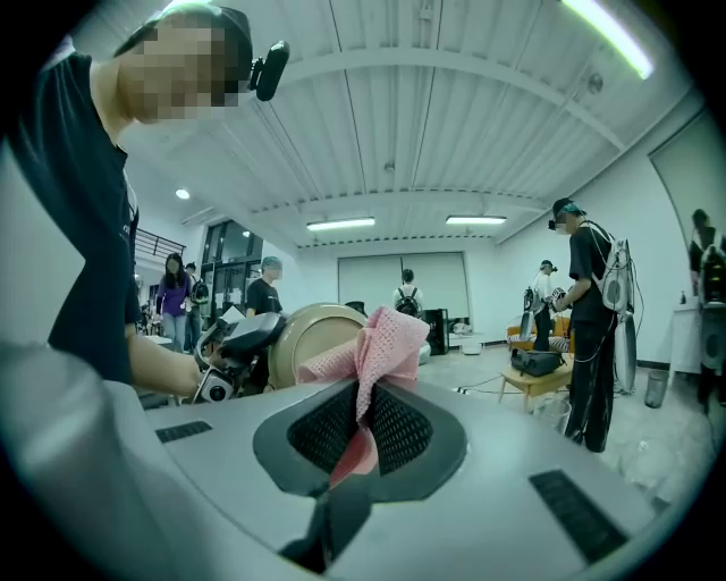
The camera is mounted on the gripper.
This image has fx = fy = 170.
Do you think the spot at (492, 261) or the spot at (520, 236) is closer to the camera?
the spot at (520, 236)
Let me know the depth of the spot at (339, 288).
around 4.50 metres
how far apart the spot at (293, 291) and the spot at (512, 187)
around 5.36 metres
distance camera the spot at (320, 166)
around 1.91 metres
what depth is the spot at (385, 264) at
around 4.42 metres
